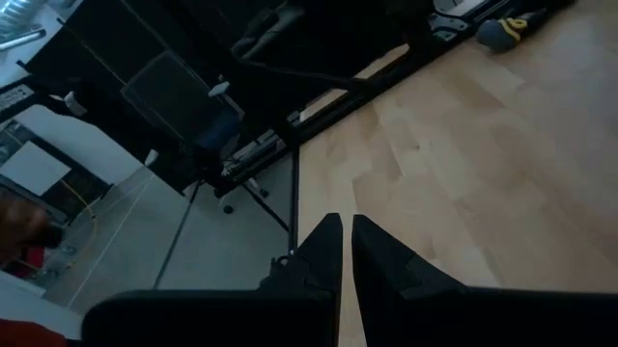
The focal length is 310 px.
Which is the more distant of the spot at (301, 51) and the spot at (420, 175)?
The spot at (301, 51)
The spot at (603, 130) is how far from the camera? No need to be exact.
34 centimeters
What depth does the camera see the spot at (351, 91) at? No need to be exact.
74 centimeters
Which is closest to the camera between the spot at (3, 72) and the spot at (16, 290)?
The spot at (16, 290)
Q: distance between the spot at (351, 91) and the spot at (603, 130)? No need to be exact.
48 centimeters
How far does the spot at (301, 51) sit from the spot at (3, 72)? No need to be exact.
423 centimeters
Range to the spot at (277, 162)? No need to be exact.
82 centimeters
